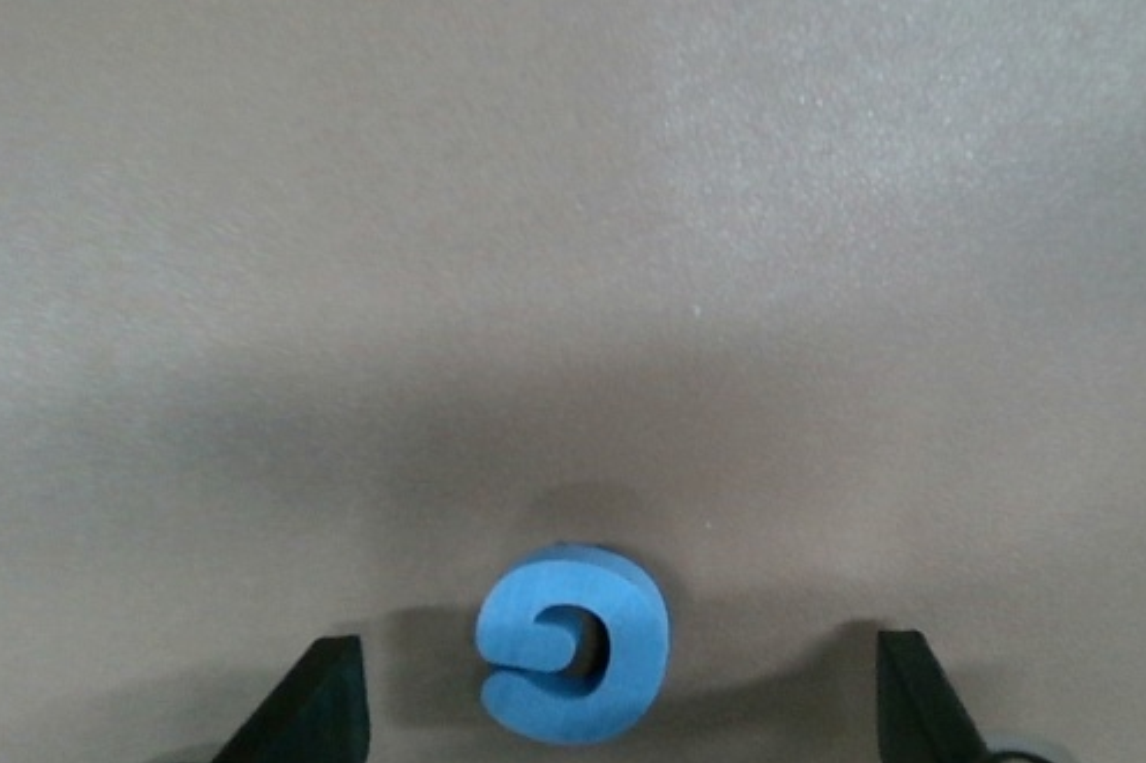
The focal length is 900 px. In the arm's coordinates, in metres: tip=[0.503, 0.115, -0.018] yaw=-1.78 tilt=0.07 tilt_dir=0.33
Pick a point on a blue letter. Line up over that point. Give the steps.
Blue letter: pixel (571, 643)
Going straight down, the gripper lands at: (621, 655)
Error right in the image ≈ -0.006 m
Error up in the image ≈ 0.009 m
Image right, in the arm's axes = (cos(yaw), sin(yaw)) = (cos(-1.78), sin(-1.78)) = (-0.208, -0.978)
Image up, in the arm's axes = (-sin(yaw), cos(yaw)) = (0.978, -0.208)
Move = error right * image right + error up * image up = -0.006 * (-0.208, -0.978) + 0.009 * (0.978, -0.208) = (0.010, 0.004) m
Goal = tip + move = (0.503, 0.115) + (0.010, 0.004) = (0.513, 0.119) m
Length of the move = sqrt(0.010^2 + 0.004^2) = 0.011 m
Lined up before the move (within 0.02 m)? 0.011 < 0.02, so yes
